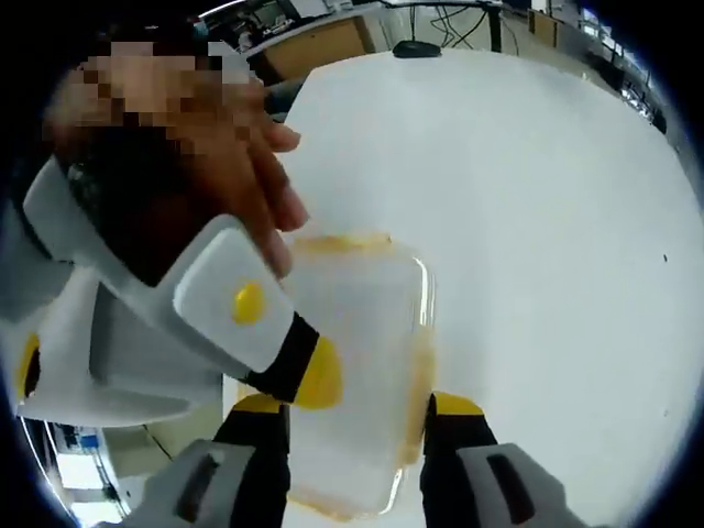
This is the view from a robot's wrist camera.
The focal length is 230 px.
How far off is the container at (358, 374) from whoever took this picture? 18.3 centimeters
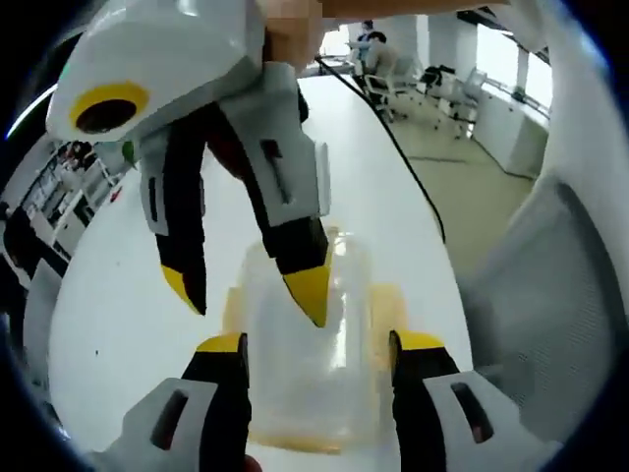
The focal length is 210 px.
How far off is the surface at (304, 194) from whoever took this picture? 7.8 centimeters
